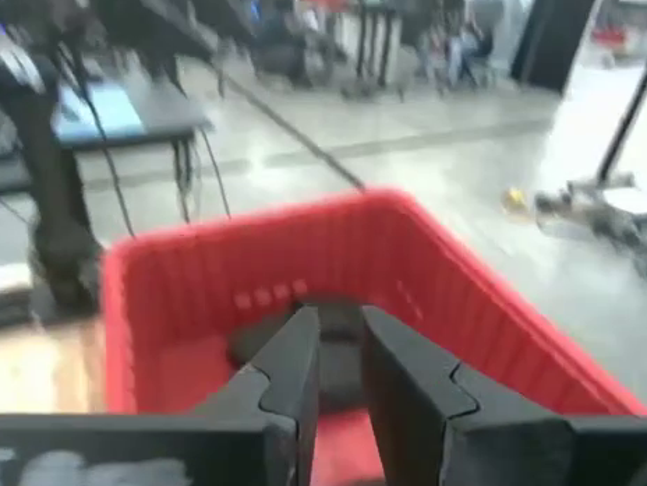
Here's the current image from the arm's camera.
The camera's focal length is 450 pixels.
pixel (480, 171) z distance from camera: 3.80 meters
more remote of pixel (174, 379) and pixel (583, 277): Pixel (583, 277)
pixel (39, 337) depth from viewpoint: 0.70 meters
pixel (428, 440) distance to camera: 0.07 meters
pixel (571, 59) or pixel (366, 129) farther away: Pixel (571, 59)
